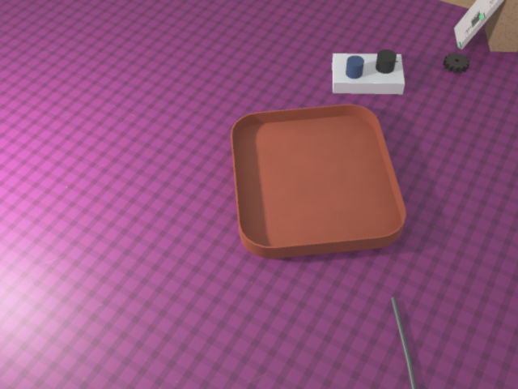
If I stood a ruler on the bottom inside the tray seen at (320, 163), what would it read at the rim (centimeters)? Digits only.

2.3

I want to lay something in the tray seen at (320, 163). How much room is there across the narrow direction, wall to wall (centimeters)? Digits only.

21.7

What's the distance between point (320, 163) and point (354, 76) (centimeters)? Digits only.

17.1

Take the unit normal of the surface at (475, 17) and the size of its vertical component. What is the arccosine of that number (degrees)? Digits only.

67

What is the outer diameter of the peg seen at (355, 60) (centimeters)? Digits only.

2.7

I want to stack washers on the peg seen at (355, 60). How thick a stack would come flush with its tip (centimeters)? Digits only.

2.5

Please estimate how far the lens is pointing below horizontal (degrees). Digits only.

52

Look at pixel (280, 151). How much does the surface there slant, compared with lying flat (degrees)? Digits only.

0

